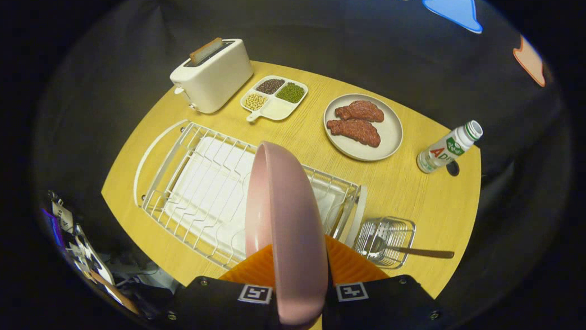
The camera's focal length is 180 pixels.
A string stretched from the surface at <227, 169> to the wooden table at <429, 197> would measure 18.4in.
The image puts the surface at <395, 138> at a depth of 15.4in.
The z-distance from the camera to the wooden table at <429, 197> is 13.3in.
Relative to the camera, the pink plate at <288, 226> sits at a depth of 3.4in.
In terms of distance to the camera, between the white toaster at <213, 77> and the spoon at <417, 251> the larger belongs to the white toaster.
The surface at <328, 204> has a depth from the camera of 13.6in.
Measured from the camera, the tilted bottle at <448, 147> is 10.3in away.
